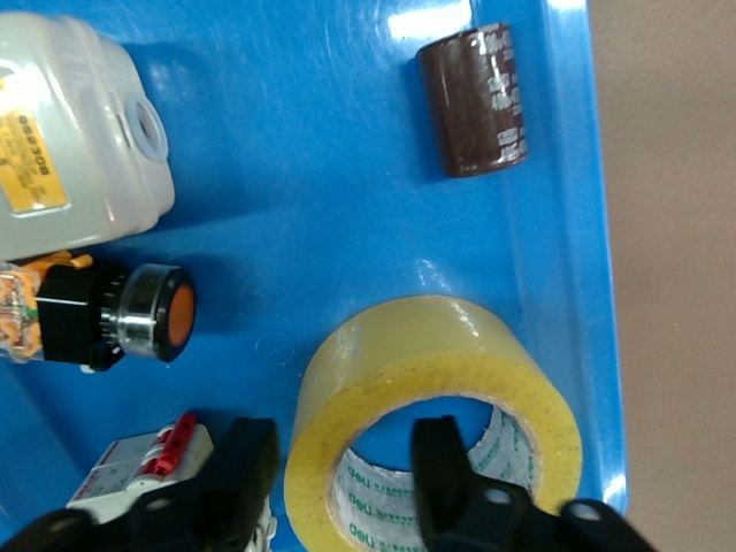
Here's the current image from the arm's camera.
Input: Name the side of the brown capacitor where the white housing is, left or right.
Output: Left.
Input: If you stood in front of the camera looking at it, would the white housing be on your left?
Output: No.
